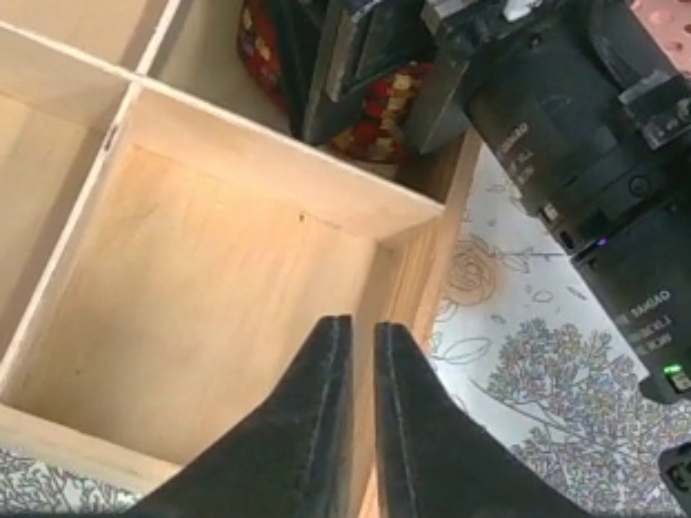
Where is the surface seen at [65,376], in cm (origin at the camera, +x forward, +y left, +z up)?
(31.6, 9.1, -3.8)

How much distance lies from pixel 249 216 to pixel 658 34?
0.577ft

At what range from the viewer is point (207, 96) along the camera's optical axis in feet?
1.149

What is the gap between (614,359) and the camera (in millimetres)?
375

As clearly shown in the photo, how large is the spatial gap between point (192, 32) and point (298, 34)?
66 mm

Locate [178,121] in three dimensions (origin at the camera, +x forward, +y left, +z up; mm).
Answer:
(316, 55, 46)

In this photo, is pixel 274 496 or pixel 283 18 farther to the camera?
pixel 283 18

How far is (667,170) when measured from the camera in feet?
0.817

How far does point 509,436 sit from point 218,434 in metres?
0.107

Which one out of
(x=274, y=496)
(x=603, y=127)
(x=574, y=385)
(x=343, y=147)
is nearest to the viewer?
(x=274, y=496)

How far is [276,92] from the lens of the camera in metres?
0.342

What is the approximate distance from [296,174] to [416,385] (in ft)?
0.716

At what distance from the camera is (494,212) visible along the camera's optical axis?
14.96 inches

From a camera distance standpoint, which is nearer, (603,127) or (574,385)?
(603,127)

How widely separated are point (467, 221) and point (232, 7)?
123 millimetres

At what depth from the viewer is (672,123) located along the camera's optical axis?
0.818ft

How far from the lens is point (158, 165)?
0.344 meters

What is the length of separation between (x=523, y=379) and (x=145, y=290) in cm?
14.4

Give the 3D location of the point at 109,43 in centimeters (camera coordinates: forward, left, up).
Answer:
(35.3, 8.7, 8.0)

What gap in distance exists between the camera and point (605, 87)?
255 mm

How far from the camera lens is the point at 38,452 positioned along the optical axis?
0.289 m

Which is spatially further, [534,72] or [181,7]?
[181,7]

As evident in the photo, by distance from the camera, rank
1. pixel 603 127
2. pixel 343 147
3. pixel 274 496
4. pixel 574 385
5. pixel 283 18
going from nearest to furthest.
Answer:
pixel 274 496, pixel 603 127, pixel 283 18, pixel 343 147, pixel 574 385
